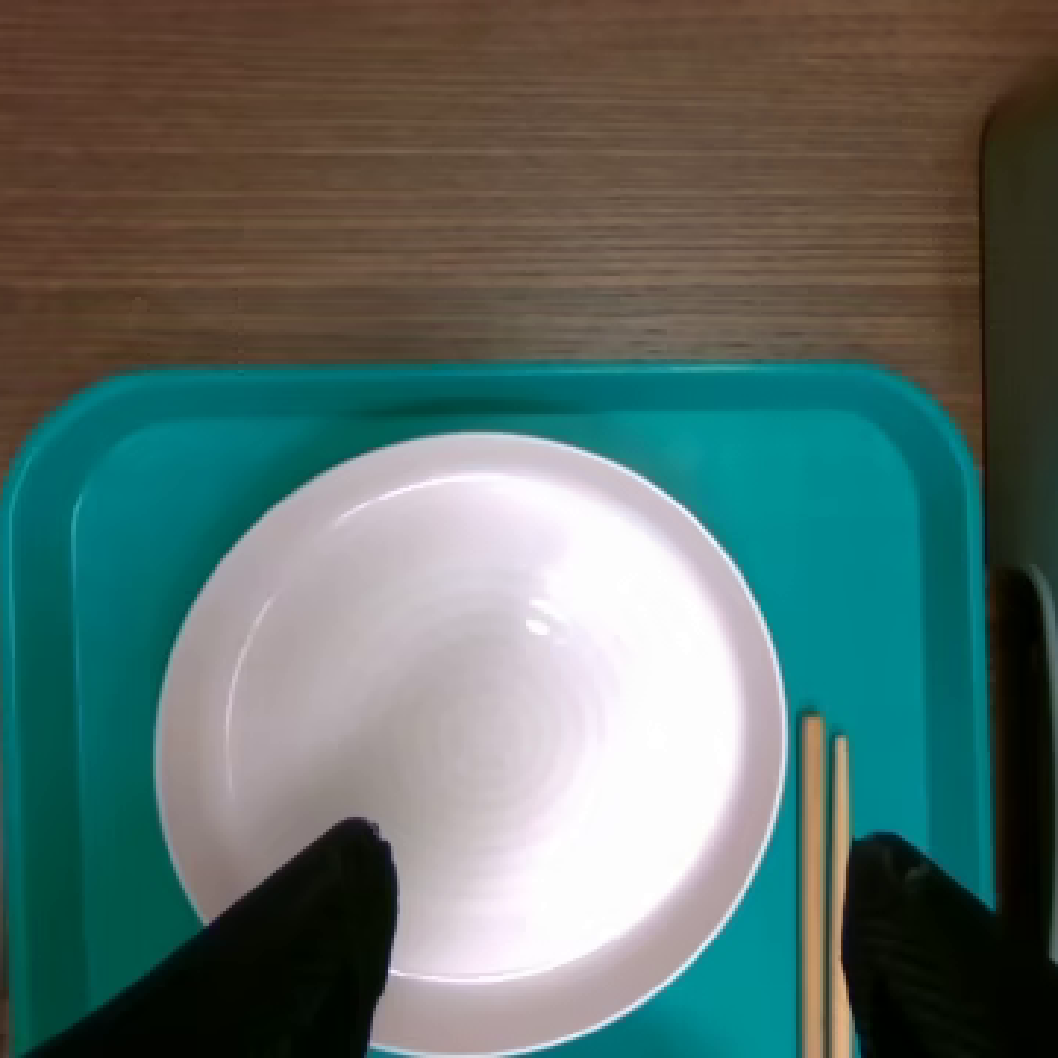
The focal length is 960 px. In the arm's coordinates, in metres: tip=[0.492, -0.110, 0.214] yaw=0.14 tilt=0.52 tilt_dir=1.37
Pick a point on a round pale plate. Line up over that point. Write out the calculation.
Round pale plate: at (474, 662)
Spot straight below the gripper: (494, 656)
Offset right in the image ≈ -0.006 m
Offset up in the image ≈ -0.002 m
Image right, in the arm's axes = (cos(yaw), sin(yaw)) = (cos(0.14), sin(0.14)) = (0.990, 0.140)
Image up, in the arm's axes = (-sin(yaw), cos(yaw)) = (-0.140, 0.990)
Move = offset right × image right + offset up × image up = -0.006 × (0.990, 0.140) + (-0.002) × (-0.140, 0.990) = (-0.006, -0.003) m
New position = tip + move = (0.492, -0.110) + (-0.006, -0.003) = (0.486, -0.113) m
Distance to move = √((-0.006)² + (-0.003)²) = 0.007 m
Lined up before moving (within 0.02 m)? 0.007 < 0.02, so yes
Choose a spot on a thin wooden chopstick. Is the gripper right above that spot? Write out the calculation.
Thin wooden chopstick: at (839, 753)
Spot straight below the gripper: (494, 656)
Offset right in the image ≈ 0.114 m
Offset up in the image ≈ -0.033 m
Image right, in the arm's axes = (cos(yaw), sin(yaw)) = (cos(0.14), sin(0.14)) = (0.990, 0.140)
Image up, in the arm's axes = (-sin(yaw), cos(yaw)) = (-0.140, 0.990)
Move = offset right × image right + offset up × image up = 0.114 × (0.990, 0.140) + (-0.033) × (-0.140, 0.990) = (0.117, -0.017) m
New position = tip + move = (0.492, -0.110) + (0.117, -0.017) = (0.609, -0.127) m
Distance to move = √(0.117² + (-0.017)²) = 0.118 m
Lined up (within 0.02 m)? 0.118 ≥ 0.02, so no
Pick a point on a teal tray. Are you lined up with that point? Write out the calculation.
Teal tray: at (812, 456)
Spot straight below the gripper: (494, 656)
Offset right in the image ≈ 0.104 m
Offset up in the image ≈ 0.066 m
Image right, in the arm's axes = (cos(yaw), sin(yaw)) = (cos(0.14), sin(0.14)) = (0.990, 0.140)
Image up, in the arm's axes = (-sin(yaw), cos(yaw)) = (-0.140, 0.990)
Move = offset right × image right + offset up × image up = 0.104 × (0.990, 0.140) + 0.066 × (-0.140, 0.990) = (0.094, 0.080) m
New position = tip + move = (0.492, -0.110) + (0.094, 0.080) = (0.586, -0.030) m
Distance to move = √(0.094² + 0.080²) = 0.123 m
Lined up (within 0.02 m)? 0.123 ≥ 0.02, so no
